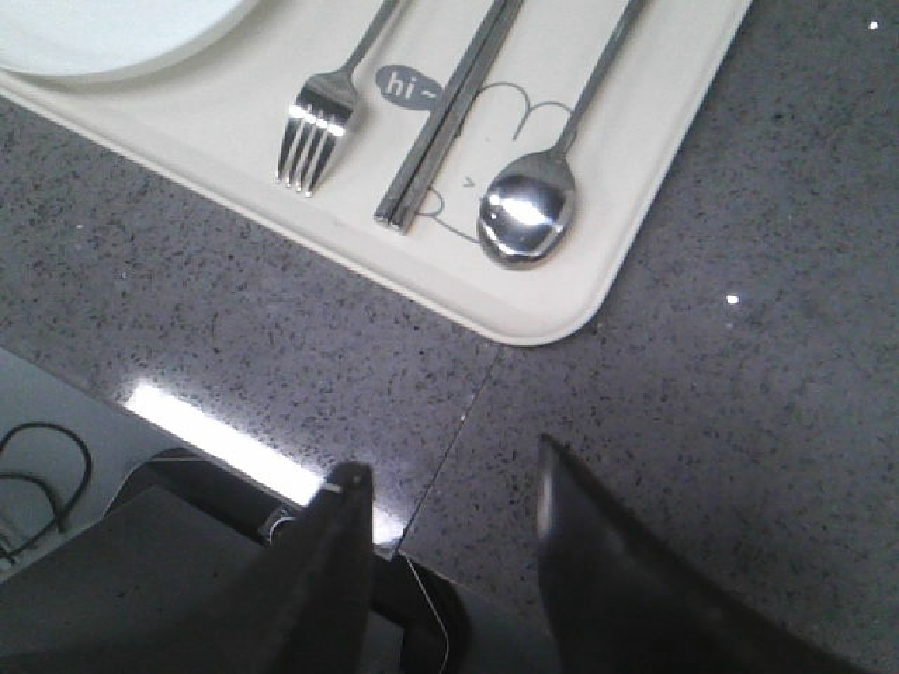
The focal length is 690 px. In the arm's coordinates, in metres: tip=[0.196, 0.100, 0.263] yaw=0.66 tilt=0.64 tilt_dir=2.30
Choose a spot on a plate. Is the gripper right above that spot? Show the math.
Plate: pixel (51, 38)
Going straight down, the gripper lands at: (480, 514)
Error right in the image ≈ -0.182 m
Error up in the image ≈ 0.204 m
Image right, in the arm's axes = (cos(yaw), sin(yaw)) = (cos(0.66), sin(0.66)) = (0.790, 0.613)
Image up, in the arm's axes = (-sin(yaw), cos(yaw)) = (-0.613, 0.790)
Move = error right * image right + error up * image up = -0.182 * (0.790, 0.613) + 0.204 * (-0.613, 0.790) = (-0.269, 0.050) m
Goal = tip + move = (0.196, 0.100) + (-0.269, 0.050) = (-0.073, 0.150) m
Distance to move = sqrt((-0.269)^2 + 0.050^2) = 0.274 m
Lined up (within 0.02 m)? 0.274 >= 0.02, so no
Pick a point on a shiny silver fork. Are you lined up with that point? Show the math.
Shiny silver fork: pixel (319, 113)
Going straight down, the gripper lands at: (480, 514)
Error right in the image ≈ -0.061 m
Error up in the image ≈ 0.158 m
Image right, in the arm's axes = (cos(yaw), sin(yaw)) = (cos(0.66), sin(0.66)) = (0.790, 0.613)
Image up, in the arm's axes = (-sin(yaw), cos(yaw)) = (-0.613, 0.790)
Move = error right * image right + error up * image up = -0.061 * (0.790, 0.613) + 0.158 * (-0.613, 0.790) = (-0.145, 0.087) m
Goal = tip + move = (0.196, 0.100) + (-0.145, 0.087) = (0.051, 0.187) m
Distance to move = sqrt((-0.145)^2 + 0.087^2) = 0.169 m
Lined up (within 0.02 m)? 0.169 >= 0.02, so no
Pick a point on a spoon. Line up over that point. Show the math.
Spoon: pixel (526, 216)
Going straight down, the gripper lands at: (480, 514)
Error right in the image ≈ 0.021 m
Error up in the image ≈ 0.114 m
Image right, in the arm's axes = (cos(yaw), sin(yaw)) = (cos(0.66), sin(0.66)) = (0.790, 0.613)
Image up, in the arm's axes = (-sin(yaw), cos(yaw)) = (-0.613, 0.790)
Move = error right * image right + error up * image up = 0.021 * (0.790, 0.613) + 0.114 * (-0.613, 0.790) = (-0.053, 0.103) m
Goal = tip + move = (0.196, 0.100) + (-0.053, 0.103) = (0.143, 0.203) m
Distance to move = sqrt((-0.053)^2 + 0.103^2) = 0.116 m
Already lined up (within 0.02 m)? 0.116 >= 0.02, so no
